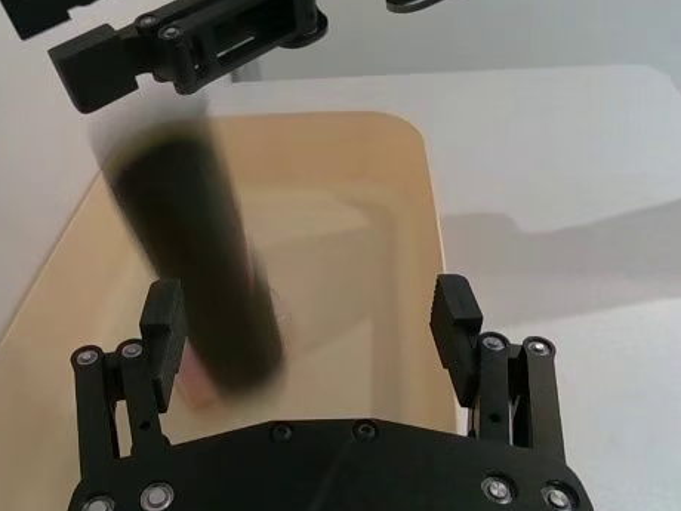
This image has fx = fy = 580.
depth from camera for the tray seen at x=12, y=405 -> From where the picture was taken, the tray seen at x=12, y=405 is about 12.5 inches away.
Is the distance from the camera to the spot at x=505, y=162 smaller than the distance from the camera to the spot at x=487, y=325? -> no
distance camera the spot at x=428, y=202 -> The camera sees the spot at x=428, y=202 at a depth of 16.3 inches.
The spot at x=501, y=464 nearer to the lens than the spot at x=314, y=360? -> yes
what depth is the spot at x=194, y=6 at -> The distance from the camera to the spot at x=194, y=6 is 6.0 inches.
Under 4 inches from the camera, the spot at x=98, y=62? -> no
